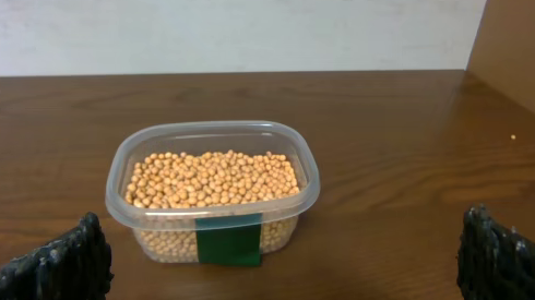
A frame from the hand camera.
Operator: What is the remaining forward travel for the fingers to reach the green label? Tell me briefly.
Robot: 129mm along the approach axis.
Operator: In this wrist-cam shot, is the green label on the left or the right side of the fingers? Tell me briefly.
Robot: I'm going with left.
